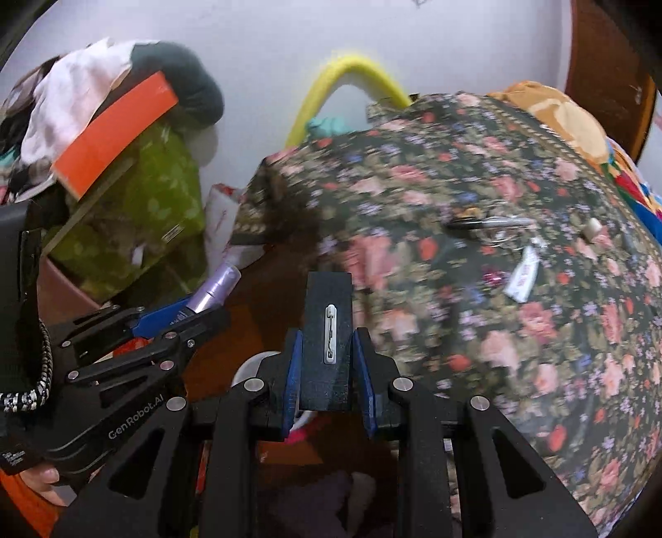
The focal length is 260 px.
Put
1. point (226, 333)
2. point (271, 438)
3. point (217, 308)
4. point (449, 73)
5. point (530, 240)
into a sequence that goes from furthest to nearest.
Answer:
point (449, 73) > point (226, 333) > point (530, 240) > point (217, 308) > point (271, 438)

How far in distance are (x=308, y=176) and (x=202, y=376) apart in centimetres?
70.4

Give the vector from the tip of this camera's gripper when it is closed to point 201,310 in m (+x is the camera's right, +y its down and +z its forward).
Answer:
(-0.081, -0.013, 0.024)

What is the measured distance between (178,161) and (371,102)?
864 mm

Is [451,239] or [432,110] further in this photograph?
[432,110]

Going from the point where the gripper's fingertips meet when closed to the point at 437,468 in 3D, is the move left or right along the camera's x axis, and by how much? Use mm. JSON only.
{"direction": "right", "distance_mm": 26}

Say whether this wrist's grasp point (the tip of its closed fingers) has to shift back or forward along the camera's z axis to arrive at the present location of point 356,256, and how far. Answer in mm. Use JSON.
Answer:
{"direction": "forward", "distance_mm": 136}

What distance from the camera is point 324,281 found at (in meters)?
0.143

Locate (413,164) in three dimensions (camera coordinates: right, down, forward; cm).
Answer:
(13.5, -16.3, 34.3)

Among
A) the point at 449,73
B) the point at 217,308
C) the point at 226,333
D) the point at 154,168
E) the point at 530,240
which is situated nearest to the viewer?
the point at 217,308

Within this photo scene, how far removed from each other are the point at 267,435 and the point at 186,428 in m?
0.024

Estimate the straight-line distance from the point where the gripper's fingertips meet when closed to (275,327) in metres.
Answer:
0.680

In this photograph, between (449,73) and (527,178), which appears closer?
(527,178)

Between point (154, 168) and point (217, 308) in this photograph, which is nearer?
point (217, 308)

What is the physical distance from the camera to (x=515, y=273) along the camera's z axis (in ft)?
0.801

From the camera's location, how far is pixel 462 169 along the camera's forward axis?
1.121ft

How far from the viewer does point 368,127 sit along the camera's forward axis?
105.4cm

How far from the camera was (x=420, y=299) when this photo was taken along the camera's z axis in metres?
0.253

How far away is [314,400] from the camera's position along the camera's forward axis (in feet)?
0.360

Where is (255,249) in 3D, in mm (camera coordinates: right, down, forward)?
(-244, -88, 894)

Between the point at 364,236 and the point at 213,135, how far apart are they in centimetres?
86.5

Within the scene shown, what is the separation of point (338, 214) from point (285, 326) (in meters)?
0.558

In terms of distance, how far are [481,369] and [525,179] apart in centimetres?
33.9

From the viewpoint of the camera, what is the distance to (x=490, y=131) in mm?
390

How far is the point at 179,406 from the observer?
6.2cm

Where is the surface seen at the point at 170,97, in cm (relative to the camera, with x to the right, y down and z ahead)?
(-30.4, -34.9, 34.9)

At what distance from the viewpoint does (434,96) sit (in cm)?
42.9
